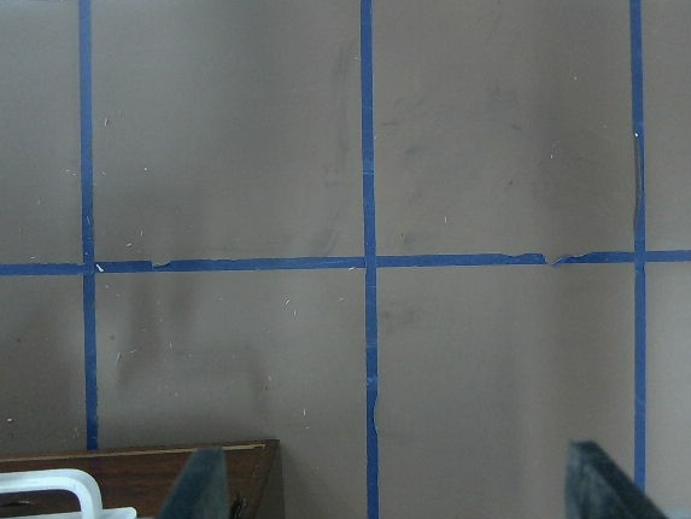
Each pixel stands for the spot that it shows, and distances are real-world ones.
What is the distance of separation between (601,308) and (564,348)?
4.8 centimetres

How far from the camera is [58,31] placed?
48.0 centimetres

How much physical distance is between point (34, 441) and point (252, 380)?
197mm

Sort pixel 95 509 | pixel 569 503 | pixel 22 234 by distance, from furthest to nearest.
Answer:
pixel 22 234
pixel 95 509
pixel 569 503

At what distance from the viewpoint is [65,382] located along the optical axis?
48.8cm

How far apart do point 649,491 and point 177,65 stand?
0.56 meters

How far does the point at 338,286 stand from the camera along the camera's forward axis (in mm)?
489

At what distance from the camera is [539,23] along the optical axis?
1.592ft

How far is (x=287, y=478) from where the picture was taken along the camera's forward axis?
19.40 inches

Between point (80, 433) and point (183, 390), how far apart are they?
9.8 cm

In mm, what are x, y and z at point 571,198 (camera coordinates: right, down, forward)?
(198, -54, 490)

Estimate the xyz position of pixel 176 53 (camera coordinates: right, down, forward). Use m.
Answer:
(-0.145, -0.177, 0.482)

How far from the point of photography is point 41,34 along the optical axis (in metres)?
0.48

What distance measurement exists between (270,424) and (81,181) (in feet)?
0.88

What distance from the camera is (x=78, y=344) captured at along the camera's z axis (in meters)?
0.49

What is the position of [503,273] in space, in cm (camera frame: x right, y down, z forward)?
(13.9, 1.2, 49.1)

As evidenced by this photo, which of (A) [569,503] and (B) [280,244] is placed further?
(B) [280,244]

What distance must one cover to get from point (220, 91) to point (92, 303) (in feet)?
0.70

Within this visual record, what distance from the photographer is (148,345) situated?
48.9 cm

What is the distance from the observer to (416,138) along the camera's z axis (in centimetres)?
48.7

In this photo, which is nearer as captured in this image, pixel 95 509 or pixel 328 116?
pixel 95 509

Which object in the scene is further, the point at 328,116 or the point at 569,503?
the point at 328,116

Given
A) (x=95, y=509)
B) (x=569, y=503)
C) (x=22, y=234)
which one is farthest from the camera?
(x=22, y=234)
